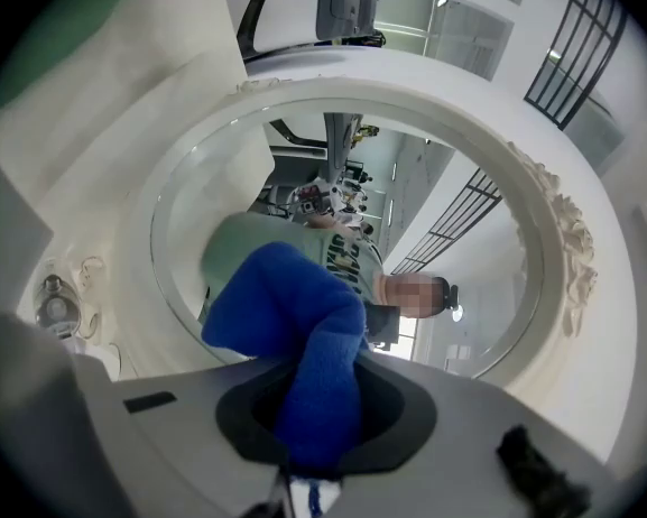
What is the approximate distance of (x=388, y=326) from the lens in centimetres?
46.8

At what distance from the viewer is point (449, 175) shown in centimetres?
210.1

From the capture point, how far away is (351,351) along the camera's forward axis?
3.25 inches

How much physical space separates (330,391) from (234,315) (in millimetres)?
77

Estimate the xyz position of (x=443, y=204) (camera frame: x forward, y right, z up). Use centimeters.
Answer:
(266.2, 219.2, 101.8)

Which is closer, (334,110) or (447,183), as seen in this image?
(334,110)

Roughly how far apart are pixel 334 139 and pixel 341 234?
54.0cm

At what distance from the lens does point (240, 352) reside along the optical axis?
0.322 ft

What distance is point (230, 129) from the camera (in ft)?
0.896

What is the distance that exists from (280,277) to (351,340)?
0.058 metres

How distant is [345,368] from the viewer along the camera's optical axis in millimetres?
74

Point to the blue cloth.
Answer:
(305, 336)

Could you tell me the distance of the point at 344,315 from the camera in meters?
0.096

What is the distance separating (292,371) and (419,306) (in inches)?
24.66

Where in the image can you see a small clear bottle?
(54, 301)

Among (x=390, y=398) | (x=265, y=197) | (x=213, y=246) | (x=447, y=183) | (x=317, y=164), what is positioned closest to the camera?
(x=390, y=398)

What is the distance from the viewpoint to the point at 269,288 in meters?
0.108

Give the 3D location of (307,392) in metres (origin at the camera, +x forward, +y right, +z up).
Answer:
(0.064, -0.007, -0.060)

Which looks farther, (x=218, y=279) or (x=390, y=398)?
(x=218, y=279)
